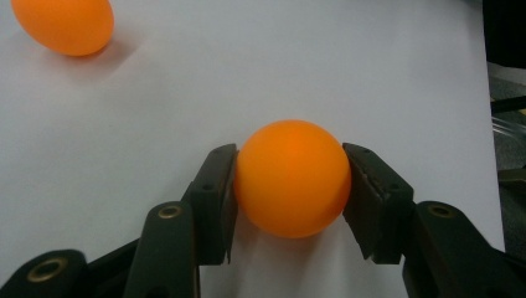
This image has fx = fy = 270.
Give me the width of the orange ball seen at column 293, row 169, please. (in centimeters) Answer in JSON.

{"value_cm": 3.4}

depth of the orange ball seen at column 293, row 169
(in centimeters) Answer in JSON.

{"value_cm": 7.0}

